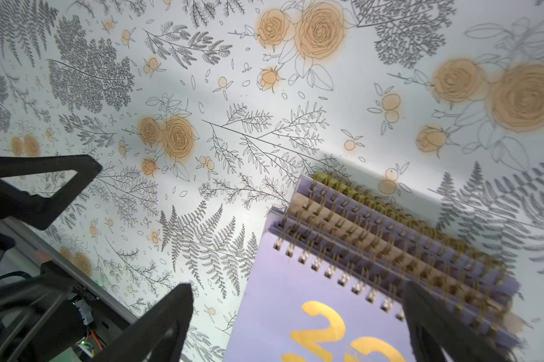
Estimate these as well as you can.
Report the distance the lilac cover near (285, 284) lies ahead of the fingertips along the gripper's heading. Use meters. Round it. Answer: Looks like 0.03 m.
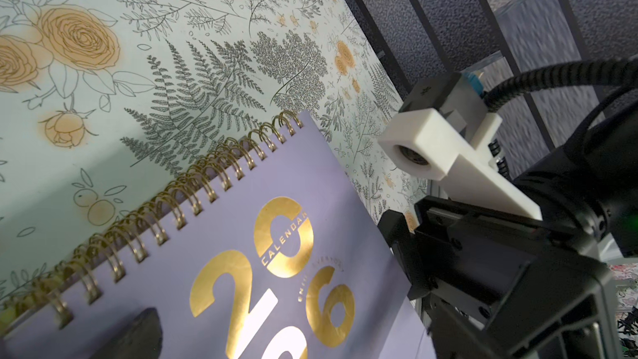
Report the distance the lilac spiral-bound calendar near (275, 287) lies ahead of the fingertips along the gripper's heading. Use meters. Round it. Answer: Looks like 0.04 m.
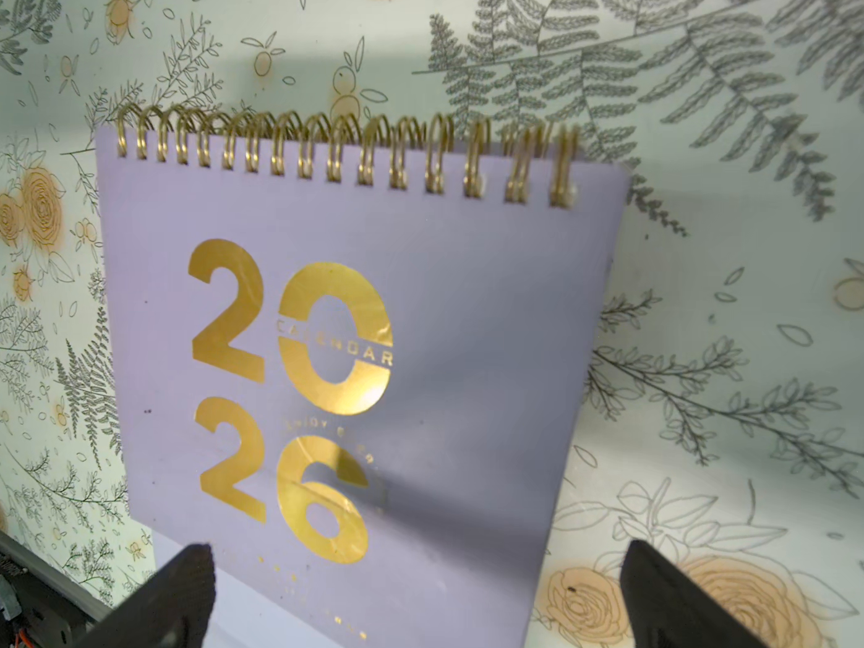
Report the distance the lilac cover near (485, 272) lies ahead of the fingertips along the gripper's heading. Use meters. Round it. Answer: Looks like 0.02 m.
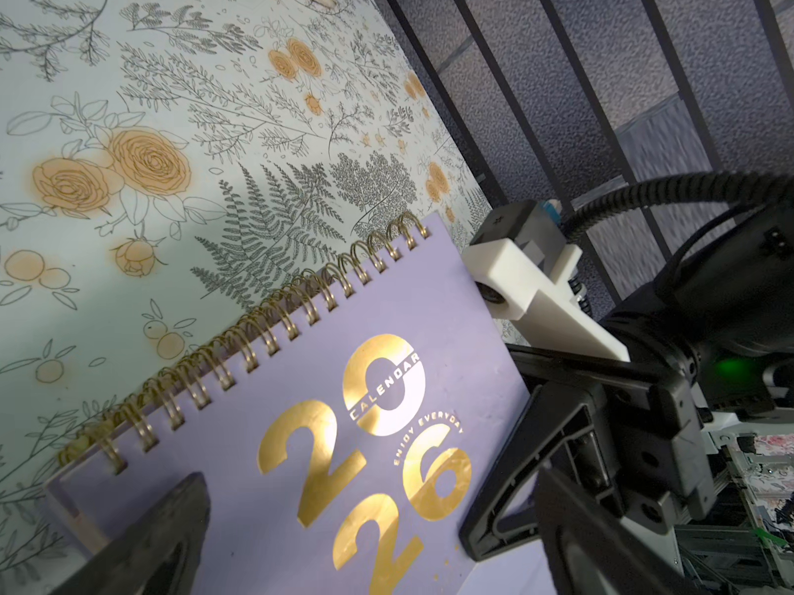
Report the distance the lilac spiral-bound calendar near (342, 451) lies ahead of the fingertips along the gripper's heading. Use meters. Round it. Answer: Looks like 0.02 m.
